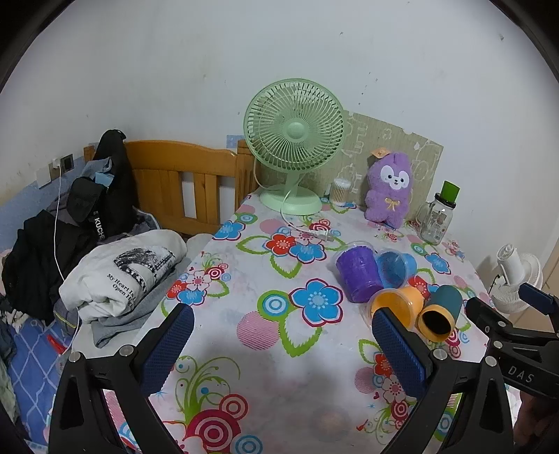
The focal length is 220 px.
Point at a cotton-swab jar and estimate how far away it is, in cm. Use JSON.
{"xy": [340, 186], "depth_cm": 59.2}
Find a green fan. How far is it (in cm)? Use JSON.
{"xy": [293, 122], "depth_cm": 37.3}
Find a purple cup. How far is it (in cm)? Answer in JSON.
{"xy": [356, 264], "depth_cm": 32.1}
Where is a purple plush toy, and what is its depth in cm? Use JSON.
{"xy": [391, 178], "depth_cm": 51.7}
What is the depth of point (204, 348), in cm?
22.7
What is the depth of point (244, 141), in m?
0.574
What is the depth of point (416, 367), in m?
0.060
